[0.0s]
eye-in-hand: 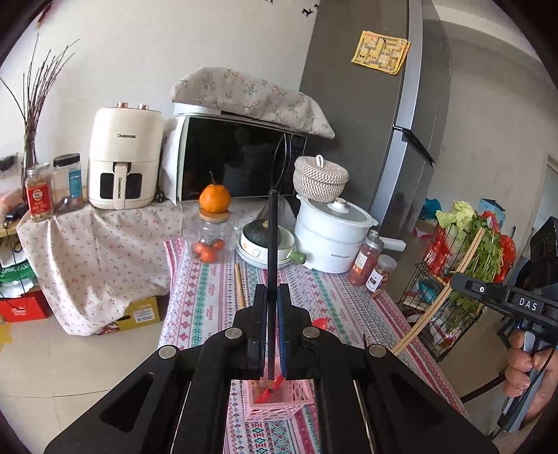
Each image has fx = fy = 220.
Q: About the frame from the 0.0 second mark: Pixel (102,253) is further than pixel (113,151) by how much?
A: About 7 centimetres
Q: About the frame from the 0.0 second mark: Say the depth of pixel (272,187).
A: About 79 centimetres
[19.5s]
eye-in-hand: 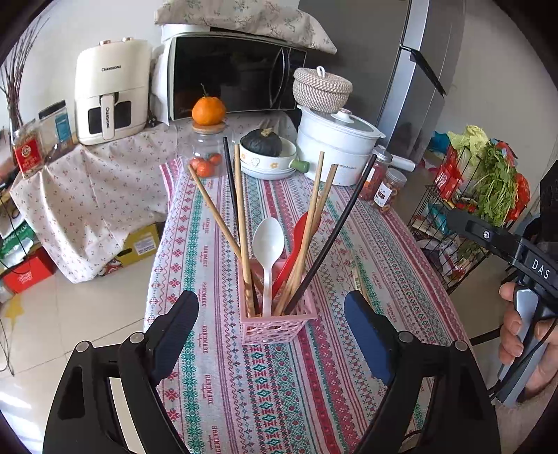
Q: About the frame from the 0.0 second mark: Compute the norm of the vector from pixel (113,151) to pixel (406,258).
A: About 220 centimetres
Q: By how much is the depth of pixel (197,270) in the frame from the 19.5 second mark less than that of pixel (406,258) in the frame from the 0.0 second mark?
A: 141 centimetres
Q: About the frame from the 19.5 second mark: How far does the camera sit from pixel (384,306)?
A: About 34 centimetres
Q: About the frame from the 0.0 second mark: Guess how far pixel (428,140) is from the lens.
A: About 81 centimetres
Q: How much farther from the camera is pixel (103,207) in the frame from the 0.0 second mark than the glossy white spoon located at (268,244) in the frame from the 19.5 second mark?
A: 24 centimetres
